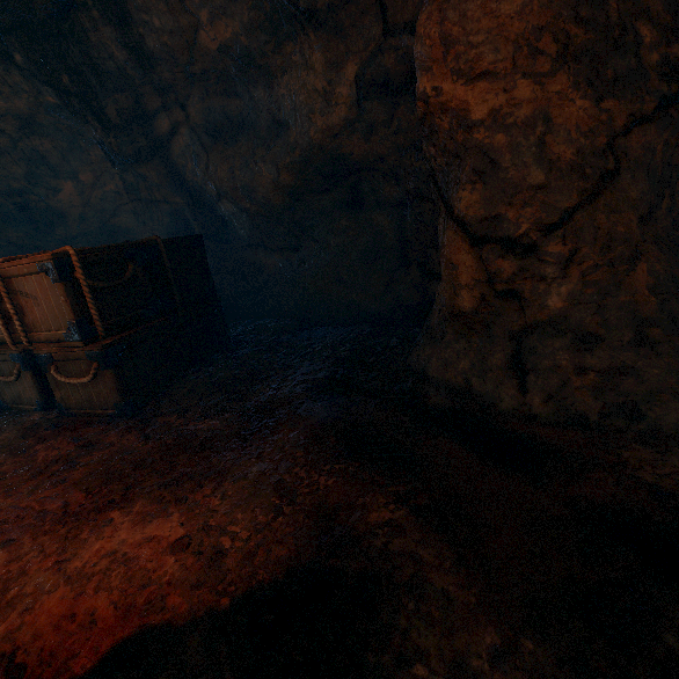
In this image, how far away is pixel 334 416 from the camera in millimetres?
3085

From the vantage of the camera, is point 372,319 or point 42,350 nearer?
point 42,350

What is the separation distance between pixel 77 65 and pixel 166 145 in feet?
5.33

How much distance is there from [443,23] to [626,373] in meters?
2.64

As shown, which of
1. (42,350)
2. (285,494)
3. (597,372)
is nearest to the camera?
(285,494)

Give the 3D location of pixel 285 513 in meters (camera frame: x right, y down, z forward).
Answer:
(-0.31, 0.99, 2.12)

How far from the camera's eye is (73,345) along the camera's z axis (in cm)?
361

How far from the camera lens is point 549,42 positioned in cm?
231

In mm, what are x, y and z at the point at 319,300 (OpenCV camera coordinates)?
(-346, -652, 6143)

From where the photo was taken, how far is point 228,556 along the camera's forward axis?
1909mm

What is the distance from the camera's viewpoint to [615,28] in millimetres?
2355

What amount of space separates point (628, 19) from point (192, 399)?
15.3 ft

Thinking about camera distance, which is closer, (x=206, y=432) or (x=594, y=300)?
(x=594, y=300)

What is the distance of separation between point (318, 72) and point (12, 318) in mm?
4616

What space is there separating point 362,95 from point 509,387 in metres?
3.97

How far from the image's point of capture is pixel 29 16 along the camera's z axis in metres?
5.21

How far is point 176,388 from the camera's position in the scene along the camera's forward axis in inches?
166

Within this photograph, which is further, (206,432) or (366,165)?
(366,165)

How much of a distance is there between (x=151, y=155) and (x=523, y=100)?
691 cm

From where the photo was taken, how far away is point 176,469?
108 inches

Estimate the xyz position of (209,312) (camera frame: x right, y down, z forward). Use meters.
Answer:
(-1.82, -0.38, 5.11)

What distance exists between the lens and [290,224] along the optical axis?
6.32m

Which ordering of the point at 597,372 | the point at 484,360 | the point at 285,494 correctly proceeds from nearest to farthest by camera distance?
1. the point at 285,494
2. the point at 597,372
3. the point at 484,360
